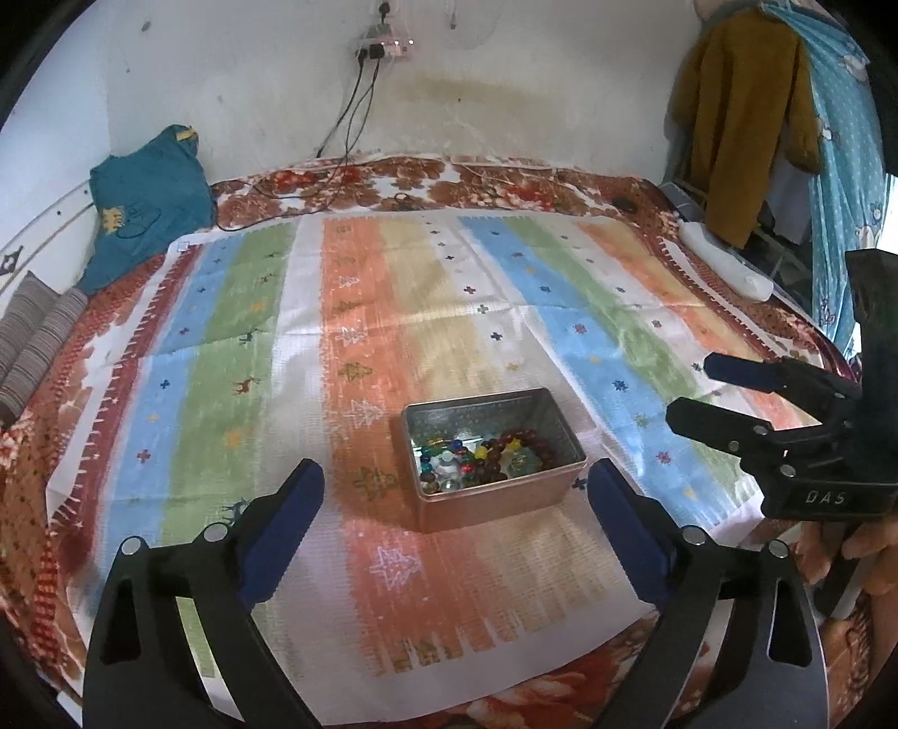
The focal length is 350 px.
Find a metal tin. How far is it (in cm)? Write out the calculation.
Pixel: (469, 419)
Edges: (486, 395), (505, 516)
Apparent size = sqrt((505 - 486)^2 + (516 - 395)^2) = 122 px
Physical size: about 11.0 cm
Distance from the camera = focal length * physical size / apparent size = 350 * 11.0 / 122 = 31.6 cm
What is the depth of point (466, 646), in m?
0.195
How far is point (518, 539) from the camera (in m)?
0.271
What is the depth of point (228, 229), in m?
0.648
